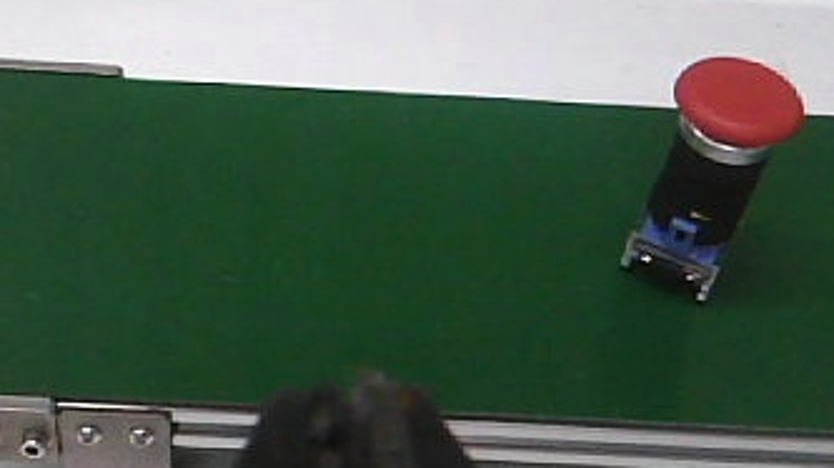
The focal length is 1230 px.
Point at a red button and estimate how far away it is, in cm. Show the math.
Position in the image: (740, 103)
Opposite edges: (677, 102), (802, 102)
Size in pixels = 802 − 677 = 125 px
Physical size ≈ 3.6 cm
Depth = focal length × physical size ÷ size in pixels = 1230 × 3.6 ÷ 125 = 35.4 cm
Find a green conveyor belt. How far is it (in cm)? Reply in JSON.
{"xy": [76, 236], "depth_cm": 40.9}
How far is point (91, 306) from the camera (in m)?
0.389
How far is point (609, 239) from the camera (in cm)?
42.4
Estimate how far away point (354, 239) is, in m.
0.416
